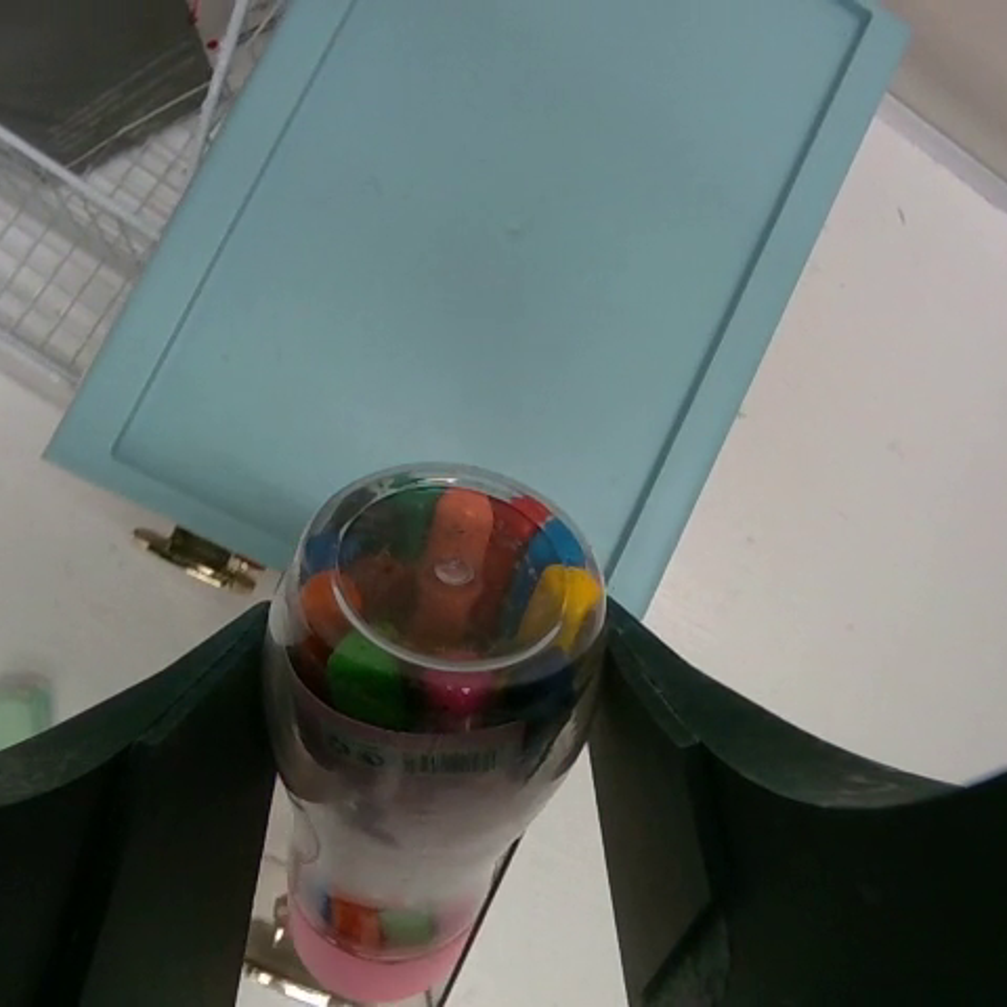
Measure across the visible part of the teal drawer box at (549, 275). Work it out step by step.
Physical size ≈ 16.0 cm
Endpoints: (226, 127), (754, 370)
Apparent size = sqrt((754 - 226)^2 + (370 - 127)^2) = 581 px
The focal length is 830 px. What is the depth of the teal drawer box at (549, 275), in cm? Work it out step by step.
Depth = focal length * physical size / apparent size = 830 * 16.0 / 581 = 22.9 cm
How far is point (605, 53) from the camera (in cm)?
23.7
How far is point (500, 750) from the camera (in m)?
0.11
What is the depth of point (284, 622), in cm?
11.6
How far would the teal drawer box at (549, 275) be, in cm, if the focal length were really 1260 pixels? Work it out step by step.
Depth = focal length * physical size / apparent size = 1260 * 16.0 / 581 = 34.7 cm
